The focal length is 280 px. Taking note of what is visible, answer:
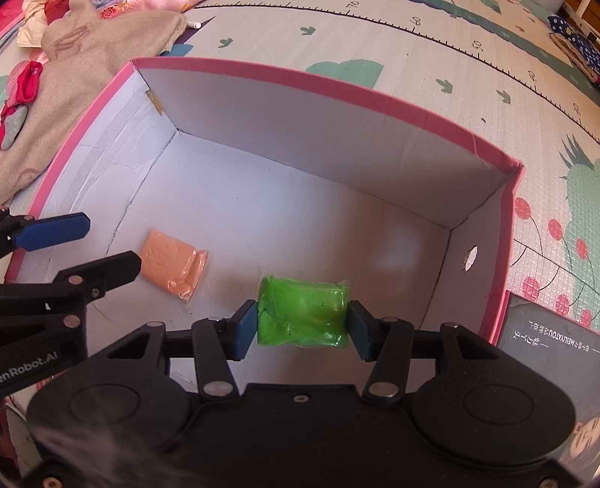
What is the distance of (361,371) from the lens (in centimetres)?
18.6

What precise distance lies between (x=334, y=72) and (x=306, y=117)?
159 mm

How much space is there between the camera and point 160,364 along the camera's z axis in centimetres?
6.6

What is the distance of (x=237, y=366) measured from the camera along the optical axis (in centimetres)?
19.4

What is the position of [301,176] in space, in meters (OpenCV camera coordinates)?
(0.001, -0.055, 0.232)

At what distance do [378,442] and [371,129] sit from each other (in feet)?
0.490

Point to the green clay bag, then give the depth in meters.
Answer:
(303, 312), 0.136 meters

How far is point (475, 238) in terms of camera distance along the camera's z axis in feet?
0.500

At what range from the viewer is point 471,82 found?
25.7cm

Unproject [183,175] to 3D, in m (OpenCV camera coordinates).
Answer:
(-0.112, -0.064, 0.244)

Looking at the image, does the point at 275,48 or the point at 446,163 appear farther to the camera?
the point at 275,48

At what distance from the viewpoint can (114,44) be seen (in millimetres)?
273

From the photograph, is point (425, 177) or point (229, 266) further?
point (229, 266)

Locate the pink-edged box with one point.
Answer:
[263, 75]

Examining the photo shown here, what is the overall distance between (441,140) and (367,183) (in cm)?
8.2

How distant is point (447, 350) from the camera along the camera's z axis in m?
0.070

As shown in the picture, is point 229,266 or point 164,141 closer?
point 229,266

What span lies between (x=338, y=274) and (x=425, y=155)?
106 millimetres

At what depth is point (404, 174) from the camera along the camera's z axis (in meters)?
0.173
